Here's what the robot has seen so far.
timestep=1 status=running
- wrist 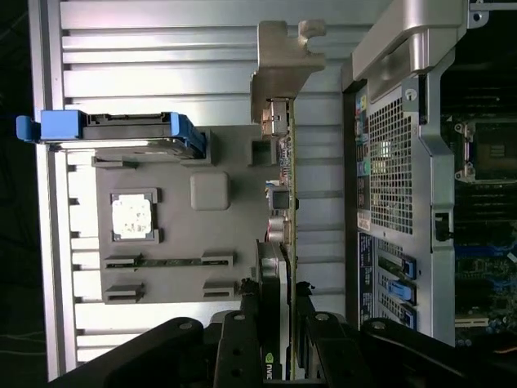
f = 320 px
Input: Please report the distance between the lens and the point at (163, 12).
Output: 38.4 cm
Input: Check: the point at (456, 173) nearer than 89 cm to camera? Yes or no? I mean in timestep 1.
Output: yes
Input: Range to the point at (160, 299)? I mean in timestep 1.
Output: 38.4 cm
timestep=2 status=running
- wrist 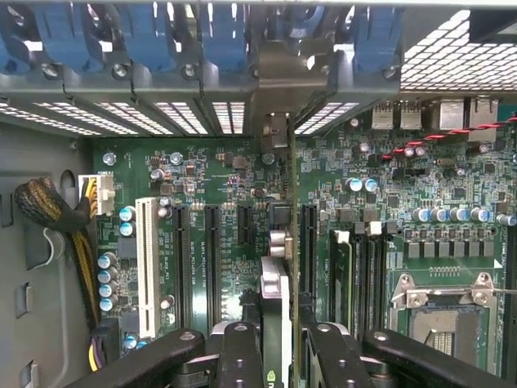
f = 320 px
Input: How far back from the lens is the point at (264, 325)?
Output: 12.4 cm
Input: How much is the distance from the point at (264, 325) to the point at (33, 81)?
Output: 11.4 cm
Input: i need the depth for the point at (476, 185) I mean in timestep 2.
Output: 21.8 cm
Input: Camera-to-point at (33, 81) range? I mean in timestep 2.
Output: 9.5 cm
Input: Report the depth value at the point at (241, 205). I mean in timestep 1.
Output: 38.4 cm
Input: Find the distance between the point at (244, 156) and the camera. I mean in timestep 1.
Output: 38.3 cm
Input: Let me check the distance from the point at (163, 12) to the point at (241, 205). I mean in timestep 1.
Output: 24.9 cm
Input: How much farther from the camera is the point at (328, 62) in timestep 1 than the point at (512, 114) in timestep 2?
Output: 17.5 cm
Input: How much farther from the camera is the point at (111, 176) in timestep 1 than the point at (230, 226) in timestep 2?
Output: 16.6 cm
